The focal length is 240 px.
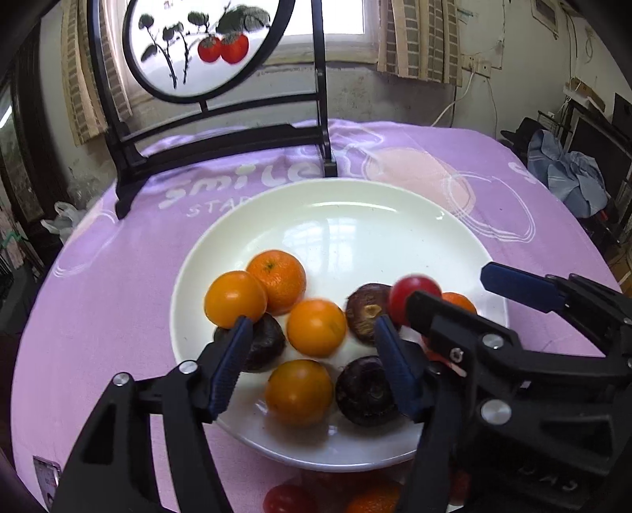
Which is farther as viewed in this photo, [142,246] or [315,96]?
[315,96]

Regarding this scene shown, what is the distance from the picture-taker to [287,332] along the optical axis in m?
0.137

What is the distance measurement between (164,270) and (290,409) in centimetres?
18.9

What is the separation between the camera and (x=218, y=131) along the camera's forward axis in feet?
1.393

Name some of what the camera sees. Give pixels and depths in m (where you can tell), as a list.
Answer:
- white plate (395, 221): 0.231 m
- purple-clothed bench (119, 276): 0.210 m
- orange fruit (316, 328): 0.127 m
- dark framed screen (191, 66)

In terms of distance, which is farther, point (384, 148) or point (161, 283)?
point (384, 148)

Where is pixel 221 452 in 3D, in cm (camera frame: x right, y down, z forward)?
(-5.9, 12.5, 11.2)

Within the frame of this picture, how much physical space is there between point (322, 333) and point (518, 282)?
0.388ft

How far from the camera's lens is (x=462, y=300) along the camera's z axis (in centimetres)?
13.2

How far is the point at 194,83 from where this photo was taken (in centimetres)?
24.4

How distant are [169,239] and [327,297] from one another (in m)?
0.191

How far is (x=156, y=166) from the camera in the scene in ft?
1.066

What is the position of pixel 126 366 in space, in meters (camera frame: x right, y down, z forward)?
(-0.159, 0.091, 0.147)

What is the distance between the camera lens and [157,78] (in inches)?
9.33

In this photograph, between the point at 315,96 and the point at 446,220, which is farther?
the point at 315,96

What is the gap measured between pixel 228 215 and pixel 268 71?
0.816m

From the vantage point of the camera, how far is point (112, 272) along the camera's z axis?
0.703 feet

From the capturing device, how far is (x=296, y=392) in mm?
106
